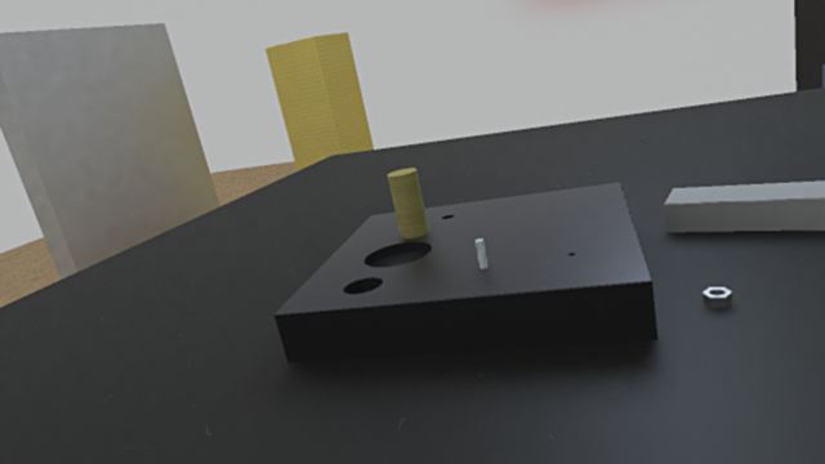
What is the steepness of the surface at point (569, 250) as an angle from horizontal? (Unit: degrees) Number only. 0
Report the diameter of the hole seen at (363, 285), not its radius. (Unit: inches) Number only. 1.0
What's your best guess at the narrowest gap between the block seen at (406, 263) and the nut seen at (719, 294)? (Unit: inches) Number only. 1.2
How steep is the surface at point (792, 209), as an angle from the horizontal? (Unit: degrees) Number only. 90
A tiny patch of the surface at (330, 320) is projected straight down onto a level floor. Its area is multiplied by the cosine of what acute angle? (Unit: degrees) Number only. 90
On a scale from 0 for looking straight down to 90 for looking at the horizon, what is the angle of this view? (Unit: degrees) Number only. 74
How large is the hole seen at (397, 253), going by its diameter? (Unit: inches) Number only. 2.0
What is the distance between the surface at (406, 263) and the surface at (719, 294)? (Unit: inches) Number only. 7.6
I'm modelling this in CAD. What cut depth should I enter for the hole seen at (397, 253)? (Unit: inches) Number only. 0.3
